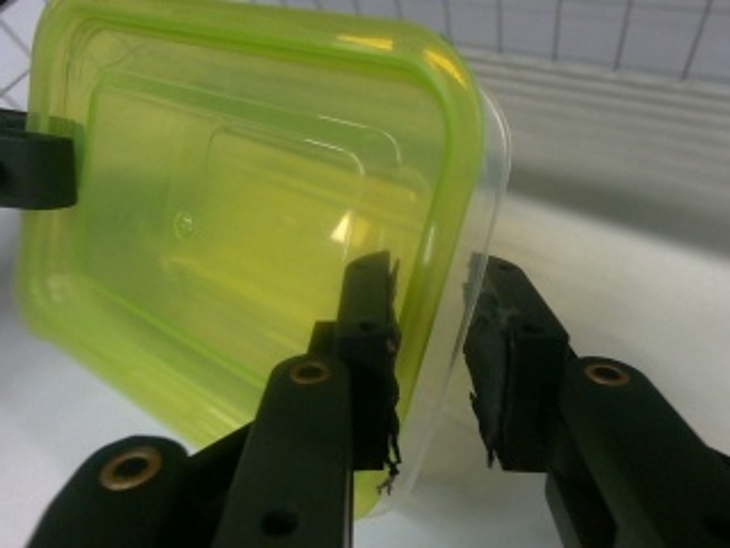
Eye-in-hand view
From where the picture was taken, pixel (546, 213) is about 17 centimeters away.
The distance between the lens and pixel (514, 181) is 18 centimeters.
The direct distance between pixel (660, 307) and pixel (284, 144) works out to 12 centimeters.
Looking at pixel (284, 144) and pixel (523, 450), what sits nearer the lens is pixel (523, 450).
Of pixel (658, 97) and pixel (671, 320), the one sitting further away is pixel (658, 97).
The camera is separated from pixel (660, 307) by 15 centimeters.
